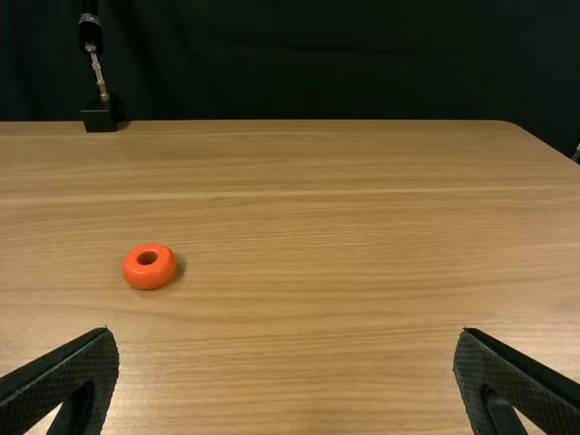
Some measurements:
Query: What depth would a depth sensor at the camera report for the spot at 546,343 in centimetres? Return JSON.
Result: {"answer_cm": 26.3}
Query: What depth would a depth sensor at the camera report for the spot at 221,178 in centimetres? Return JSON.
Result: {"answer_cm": 44.3}
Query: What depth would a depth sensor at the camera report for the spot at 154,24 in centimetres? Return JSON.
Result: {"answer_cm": 61.6}
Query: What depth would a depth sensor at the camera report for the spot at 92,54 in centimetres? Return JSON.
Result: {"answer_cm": 52.6}
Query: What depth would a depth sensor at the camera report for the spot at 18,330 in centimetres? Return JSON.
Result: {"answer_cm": 26.0}
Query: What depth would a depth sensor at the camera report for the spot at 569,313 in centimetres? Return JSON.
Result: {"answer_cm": 28.7}
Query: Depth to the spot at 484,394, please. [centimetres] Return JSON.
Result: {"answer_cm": 8.1}
